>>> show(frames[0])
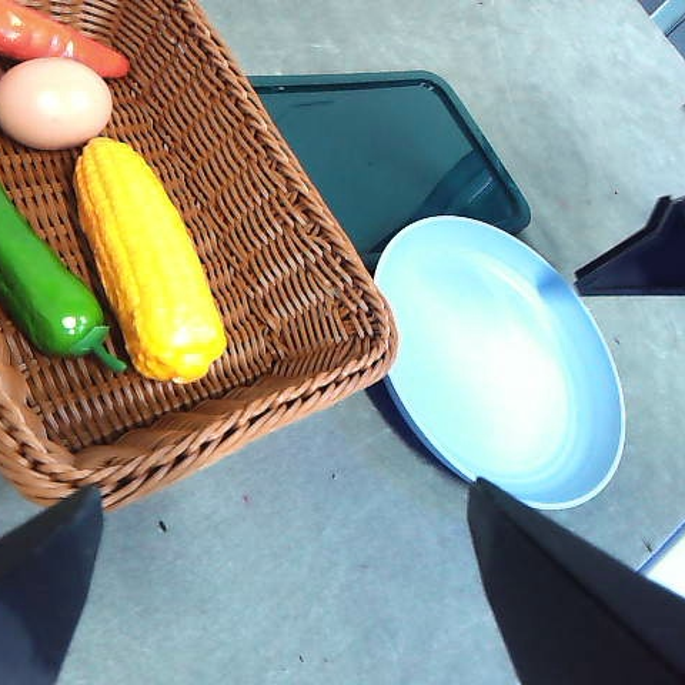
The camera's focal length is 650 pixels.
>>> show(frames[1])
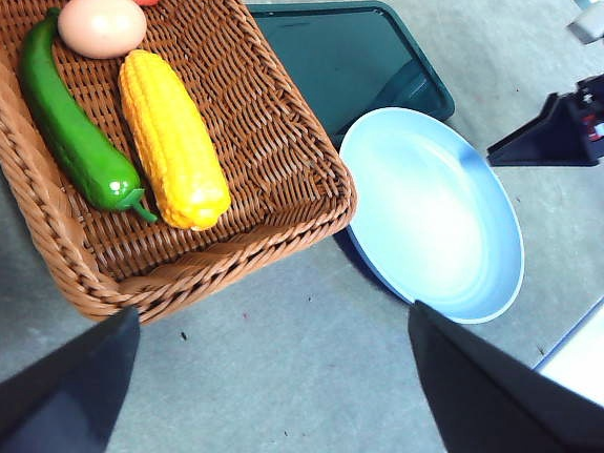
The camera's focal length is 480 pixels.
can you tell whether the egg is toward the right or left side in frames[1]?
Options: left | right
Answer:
left
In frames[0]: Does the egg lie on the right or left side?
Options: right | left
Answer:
left
